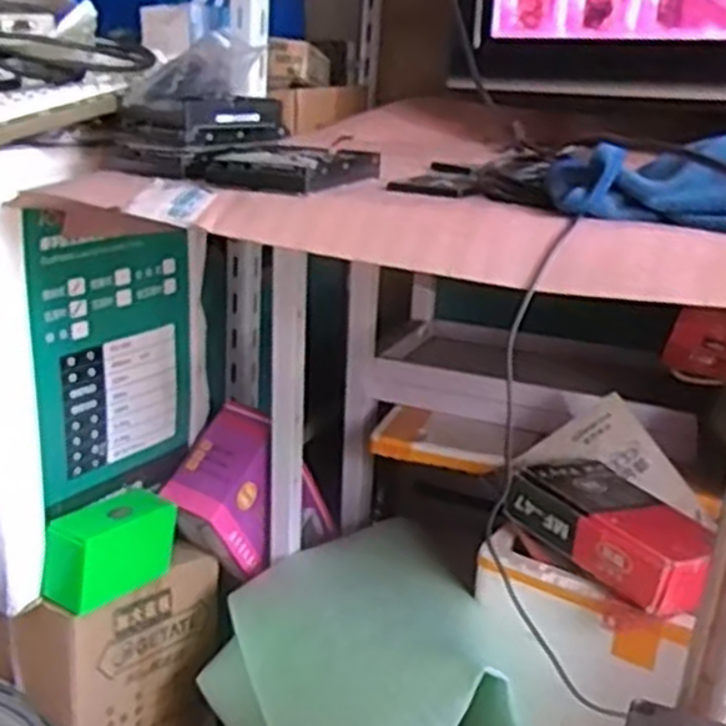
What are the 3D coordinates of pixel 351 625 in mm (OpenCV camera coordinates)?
(-14, 290, 958)

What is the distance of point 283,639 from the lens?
0.996 metres

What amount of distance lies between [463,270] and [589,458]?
20.09 inches

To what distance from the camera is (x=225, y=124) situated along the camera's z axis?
80.2cm

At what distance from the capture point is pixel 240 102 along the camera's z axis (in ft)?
2.653

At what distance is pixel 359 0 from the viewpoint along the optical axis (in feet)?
4.616

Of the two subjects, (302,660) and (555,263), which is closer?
(555,263)

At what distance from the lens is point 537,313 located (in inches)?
52.59

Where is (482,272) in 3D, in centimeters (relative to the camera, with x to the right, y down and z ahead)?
(8.3, -6.2, 65.0)

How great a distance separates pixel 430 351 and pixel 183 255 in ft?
1.744

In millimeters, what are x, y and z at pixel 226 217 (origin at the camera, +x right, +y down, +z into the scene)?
(-111, -115, 725)

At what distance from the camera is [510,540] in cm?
101.6

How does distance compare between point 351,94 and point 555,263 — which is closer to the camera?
point 555,263

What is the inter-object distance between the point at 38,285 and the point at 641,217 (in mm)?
562

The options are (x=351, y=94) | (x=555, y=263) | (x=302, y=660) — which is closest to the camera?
(x=555, y=263)

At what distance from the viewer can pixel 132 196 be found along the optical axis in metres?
0.765

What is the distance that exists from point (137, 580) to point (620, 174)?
0.720m

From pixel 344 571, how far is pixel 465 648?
202mm

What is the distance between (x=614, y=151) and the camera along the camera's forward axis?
0.648 m

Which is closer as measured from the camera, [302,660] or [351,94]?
[302,660]

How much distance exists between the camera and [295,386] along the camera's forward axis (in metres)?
1.072

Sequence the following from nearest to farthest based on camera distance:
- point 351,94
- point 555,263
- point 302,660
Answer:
point 555,263
point 302,660
point 351,94

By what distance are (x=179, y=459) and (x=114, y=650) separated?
0.253 metres
